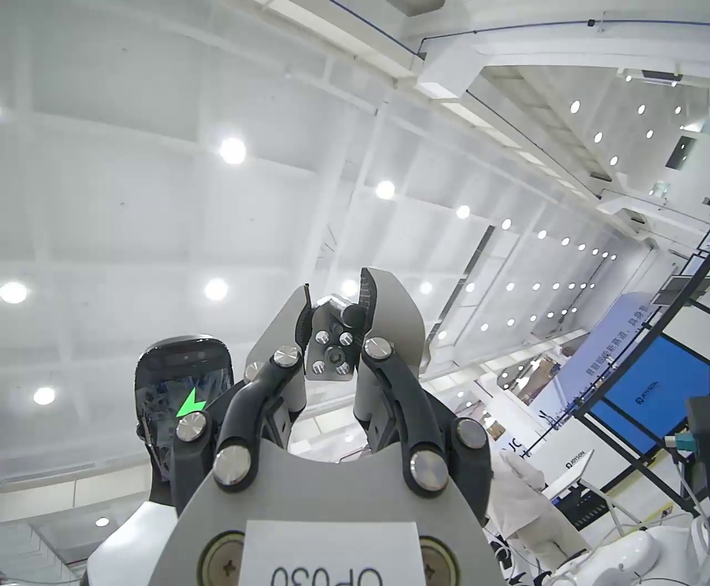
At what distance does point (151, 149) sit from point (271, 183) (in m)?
0.93

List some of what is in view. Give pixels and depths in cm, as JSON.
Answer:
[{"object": "small metal bracket", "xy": [330, 350], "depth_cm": 11.3}]

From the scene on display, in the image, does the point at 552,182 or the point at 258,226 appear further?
the point at 552,182

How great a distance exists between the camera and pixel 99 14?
1481mm

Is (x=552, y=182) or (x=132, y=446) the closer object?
(x=132, y=446)

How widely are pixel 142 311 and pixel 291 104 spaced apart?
229.4 centimetres

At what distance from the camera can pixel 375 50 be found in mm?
2245

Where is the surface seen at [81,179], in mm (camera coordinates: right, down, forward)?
(-2019, -677, 1796)

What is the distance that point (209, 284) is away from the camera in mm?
2552

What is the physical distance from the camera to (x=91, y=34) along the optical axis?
1503mm

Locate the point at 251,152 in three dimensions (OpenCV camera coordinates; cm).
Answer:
(-90.0, -103.4, 226.0)

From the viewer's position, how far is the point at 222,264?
2528 mm

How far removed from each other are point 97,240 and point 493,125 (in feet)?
13.40

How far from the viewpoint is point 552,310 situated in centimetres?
570.2

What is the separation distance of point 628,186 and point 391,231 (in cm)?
397.8

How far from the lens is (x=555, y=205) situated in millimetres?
4381

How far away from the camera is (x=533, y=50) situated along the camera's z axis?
2227 mm

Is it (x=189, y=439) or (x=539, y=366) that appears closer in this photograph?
(x=189, y=439)
